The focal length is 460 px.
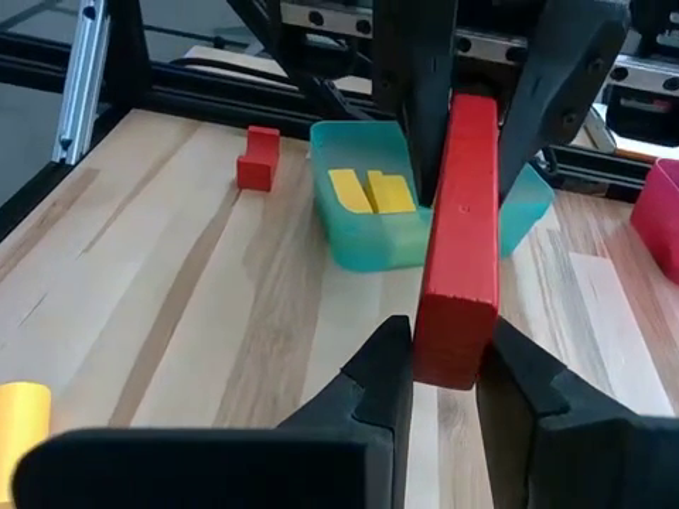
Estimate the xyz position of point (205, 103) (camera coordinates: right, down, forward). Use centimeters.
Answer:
(-13.9, -15.8, 49.9)

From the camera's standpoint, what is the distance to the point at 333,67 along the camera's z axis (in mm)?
212

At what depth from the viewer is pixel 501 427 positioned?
0.077m

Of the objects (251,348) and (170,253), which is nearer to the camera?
(251,348)

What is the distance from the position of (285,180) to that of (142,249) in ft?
0.481

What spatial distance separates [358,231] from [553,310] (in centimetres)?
17.7

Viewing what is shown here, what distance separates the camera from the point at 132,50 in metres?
0.455

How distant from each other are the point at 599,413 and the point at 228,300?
0.981 ft

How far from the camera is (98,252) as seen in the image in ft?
1.156

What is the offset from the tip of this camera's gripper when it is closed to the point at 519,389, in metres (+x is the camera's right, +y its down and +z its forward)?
(0.006, 0.002, -0.040)

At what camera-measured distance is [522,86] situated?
14.5 cm

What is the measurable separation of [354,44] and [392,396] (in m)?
0.180

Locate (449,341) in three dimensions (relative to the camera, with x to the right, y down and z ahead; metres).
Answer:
(0.021, 0.017, 0.086)

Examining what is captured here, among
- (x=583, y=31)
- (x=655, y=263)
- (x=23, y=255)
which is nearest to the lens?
(x=583, y=31)

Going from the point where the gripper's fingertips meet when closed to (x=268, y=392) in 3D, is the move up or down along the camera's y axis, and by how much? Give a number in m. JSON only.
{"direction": "down", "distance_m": 0.065}

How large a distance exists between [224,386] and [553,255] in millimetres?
312

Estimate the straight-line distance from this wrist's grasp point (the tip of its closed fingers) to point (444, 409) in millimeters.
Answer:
205

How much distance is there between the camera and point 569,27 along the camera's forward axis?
0.473ft

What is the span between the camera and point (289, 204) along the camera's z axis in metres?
0.422

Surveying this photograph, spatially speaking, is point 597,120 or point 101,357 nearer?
point 101,357

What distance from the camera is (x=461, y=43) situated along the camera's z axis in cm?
16.7

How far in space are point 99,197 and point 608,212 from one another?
502 mm

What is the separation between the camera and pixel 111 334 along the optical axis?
0.304 m

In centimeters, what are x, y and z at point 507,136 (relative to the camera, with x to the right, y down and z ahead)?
(5.2, -3.7, 14.0)

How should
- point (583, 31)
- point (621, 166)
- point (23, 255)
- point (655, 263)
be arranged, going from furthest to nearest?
point (621, 166), point (655, 263), point (23, 255), point (583, 31)

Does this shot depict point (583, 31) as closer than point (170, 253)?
Yes

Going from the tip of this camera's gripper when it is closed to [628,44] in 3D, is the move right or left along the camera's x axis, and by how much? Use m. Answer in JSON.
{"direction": "right", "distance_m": 0.090}
